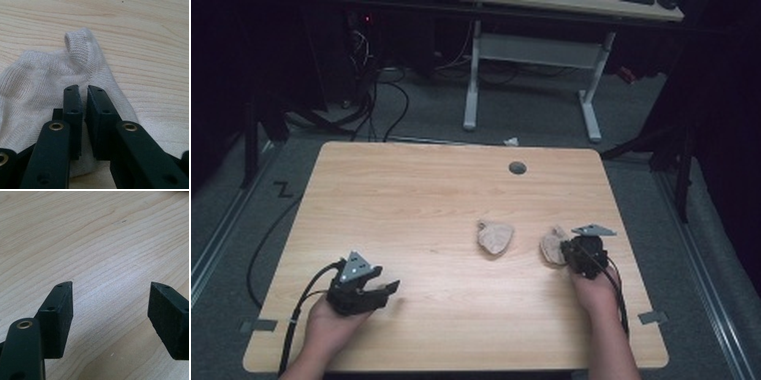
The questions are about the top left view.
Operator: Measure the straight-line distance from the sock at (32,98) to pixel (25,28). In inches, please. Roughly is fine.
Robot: It comes to 3in.
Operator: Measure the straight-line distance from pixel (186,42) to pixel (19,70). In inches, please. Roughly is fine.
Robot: It comes to 6in.
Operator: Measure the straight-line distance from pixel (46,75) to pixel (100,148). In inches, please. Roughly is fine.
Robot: It comes to 2in.
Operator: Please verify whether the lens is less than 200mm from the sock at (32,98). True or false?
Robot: true
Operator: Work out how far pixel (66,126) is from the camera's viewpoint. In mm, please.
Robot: The camera is 70mm from pixel (66,126).
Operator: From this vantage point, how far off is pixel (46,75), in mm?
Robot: Around 107mm.
